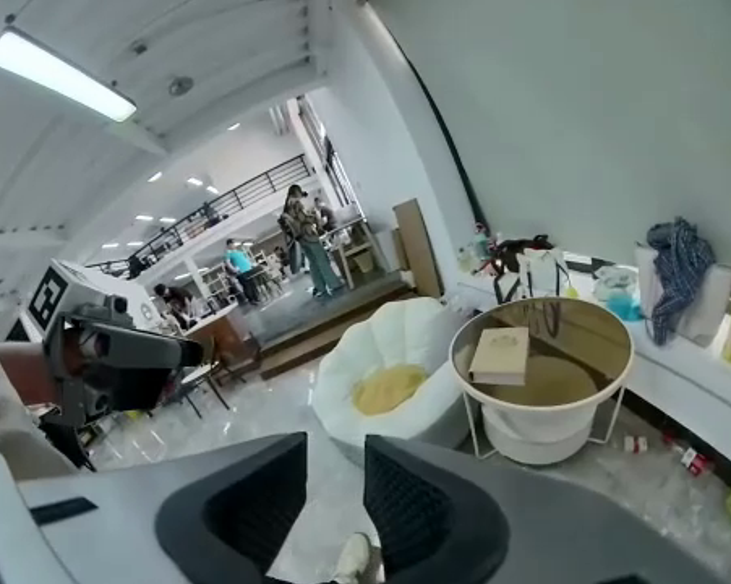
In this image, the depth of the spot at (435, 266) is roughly 220.8 cm.
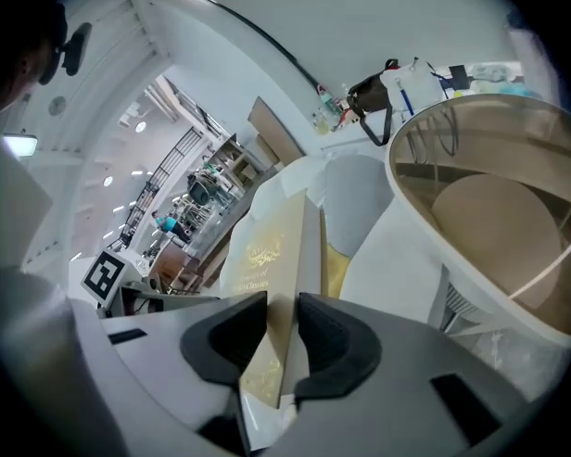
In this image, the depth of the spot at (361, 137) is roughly 70.1 cm.
